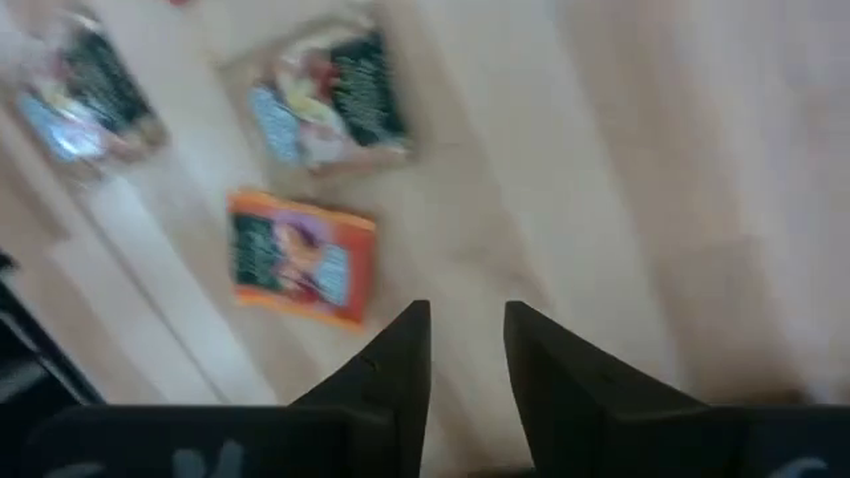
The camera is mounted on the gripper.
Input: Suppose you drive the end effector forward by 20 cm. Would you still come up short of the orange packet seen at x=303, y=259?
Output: No.
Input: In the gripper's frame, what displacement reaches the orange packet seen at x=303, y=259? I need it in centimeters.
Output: 7.4 cm to the left, 3.0 cm down and 10.8 cm forward.
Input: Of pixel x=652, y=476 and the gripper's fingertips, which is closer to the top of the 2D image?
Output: The gripper's fingertips.
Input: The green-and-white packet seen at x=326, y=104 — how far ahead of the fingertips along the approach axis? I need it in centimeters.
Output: 9.7 cm.
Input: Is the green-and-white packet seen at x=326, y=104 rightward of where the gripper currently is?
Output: No.
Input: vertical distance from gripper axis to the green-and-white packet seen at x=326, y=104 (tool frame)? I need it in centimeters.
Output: 4.6 cm up.
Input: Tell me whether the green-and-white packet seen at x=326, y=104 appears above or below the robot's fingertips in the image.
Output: Above.
